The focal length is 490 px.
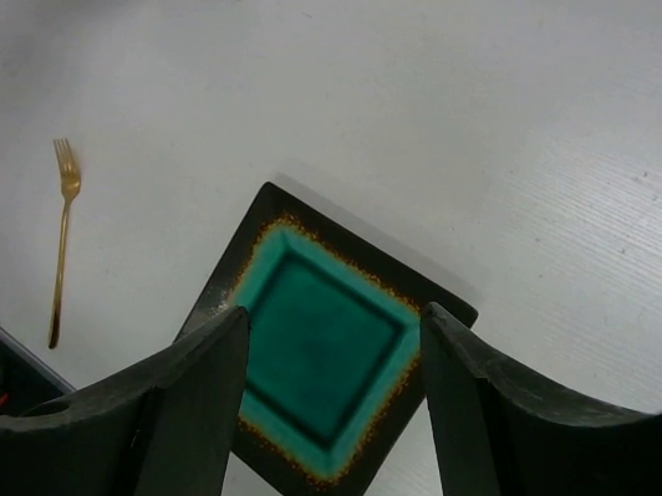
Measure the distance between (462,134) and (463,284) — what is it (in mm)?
119

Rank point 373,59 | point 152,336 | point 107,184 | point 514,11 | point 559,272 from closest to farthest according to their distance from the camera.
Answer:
point 559,272, point 514,11, point 373,59, point 152,336, point 107,184

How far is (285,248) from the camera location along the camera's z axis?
417 millimetres

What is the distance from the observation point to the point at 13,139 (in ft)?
1.807

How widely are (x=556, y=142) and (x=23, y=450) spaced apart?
0.386 m

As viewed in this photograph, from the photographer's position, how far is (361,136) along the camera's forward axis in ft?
1.364

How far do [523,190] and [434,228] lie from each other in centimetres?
7.3

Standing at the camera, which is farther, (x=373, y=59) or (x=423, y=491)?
(x=373, y=59)

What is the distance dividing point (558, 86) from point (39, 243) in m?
0.517

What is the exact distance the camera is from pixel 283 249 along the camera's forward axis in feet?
1.370

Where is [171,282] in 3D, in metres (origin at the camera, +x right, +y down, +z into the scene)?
(-0.150, 0.033, 0.467)

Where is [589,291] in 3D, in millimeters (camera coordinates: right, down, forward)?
(185, 31, 344)

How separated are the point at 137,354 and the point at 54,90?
304 millimetres

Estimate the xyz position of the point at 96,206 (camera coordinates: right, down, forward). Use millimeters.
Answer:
(-237, -42, 505)

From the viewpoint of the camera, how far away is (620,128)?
0.348 m

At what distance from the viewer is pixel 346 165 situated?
0.418 metres

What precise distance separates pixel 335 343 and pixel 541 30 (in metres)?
0.295

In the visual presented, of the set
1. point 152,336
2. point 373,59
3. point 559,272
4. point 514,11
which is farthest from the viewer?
point 152,336

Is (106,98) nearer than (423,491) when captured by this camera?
No

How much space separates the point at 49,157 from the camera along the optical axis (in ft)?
1.743

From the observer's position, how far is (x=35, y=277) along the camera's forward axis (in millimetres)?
520

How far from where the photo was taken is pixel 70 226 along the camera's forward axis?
51.3cm
